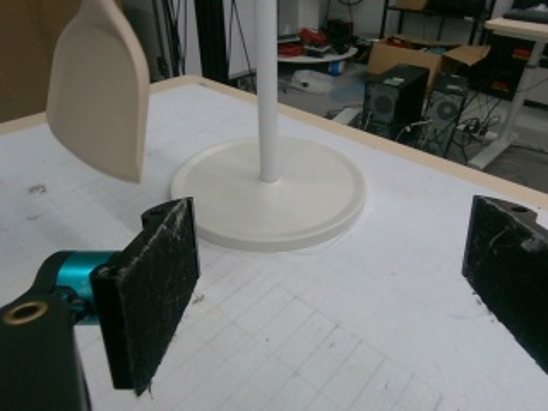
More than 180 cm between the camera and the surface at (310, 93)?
yep
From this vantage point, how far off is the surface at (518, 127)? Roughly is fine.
Roughly 206 cm.
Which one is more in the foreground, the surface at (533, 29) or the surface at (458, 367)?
the surface at (458, 367)
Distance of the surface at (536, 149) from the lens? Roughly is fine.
It's roughly 184 cm from the lens.
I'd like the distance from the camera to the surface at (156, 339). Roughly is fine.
7 cm or so.
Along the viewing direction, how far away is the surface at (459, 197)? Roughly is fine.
39 cm or so.
